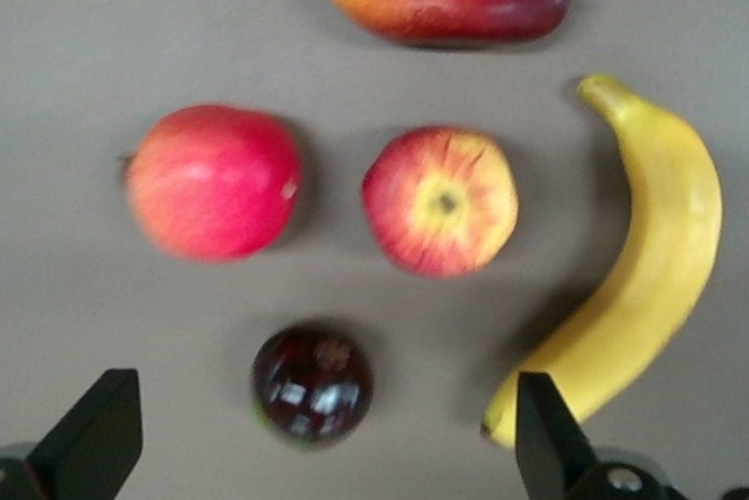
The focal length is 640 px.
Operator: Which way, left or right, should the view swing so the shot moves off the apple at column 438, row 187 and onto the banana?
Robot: right
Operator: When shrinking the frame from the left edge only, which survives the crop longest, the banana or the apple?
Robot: the banana
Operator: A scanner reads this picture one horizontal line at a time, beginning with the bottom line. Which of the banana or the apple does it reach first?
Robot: the banana
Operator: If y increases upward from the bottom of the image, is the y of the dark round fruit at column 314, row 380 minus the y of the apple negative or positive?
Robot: negative
